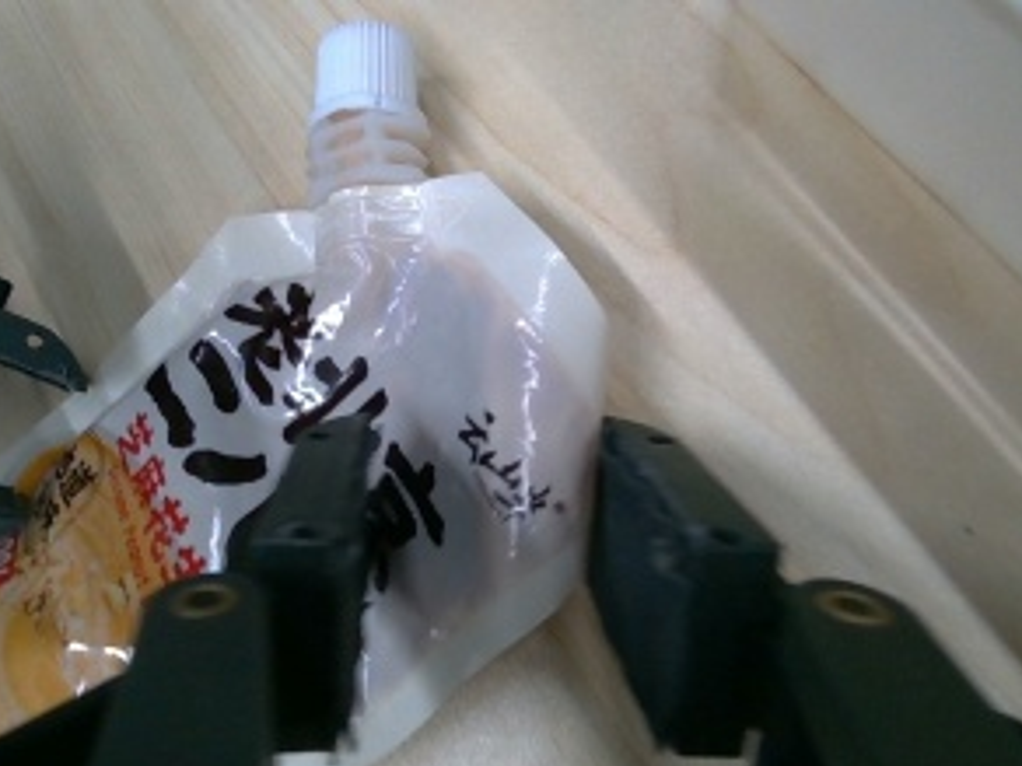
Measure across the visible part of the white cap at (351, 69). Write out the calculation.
True span: about 1.5 cm
Opposite edges: (318, 73), (412, 63)
Span in the image = sqrt((412 - 318)^2 + (73 - 63)^2) = 95 px
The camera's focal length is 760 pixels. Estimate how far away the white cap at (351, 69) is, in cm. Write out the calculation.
Distance = focal length * true span / span in the image = 760 * 1.5 / 95 = 12.0 cm
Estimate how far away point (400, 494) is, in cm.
10.0
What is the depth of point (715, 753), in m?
0.073
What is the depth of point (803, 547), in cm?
10.0
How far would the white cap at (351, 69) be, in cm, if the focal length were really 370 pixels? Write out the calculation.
Distance = focal length * true span / span in the image = 370 * 1.5 / 95 = 5.8 cm
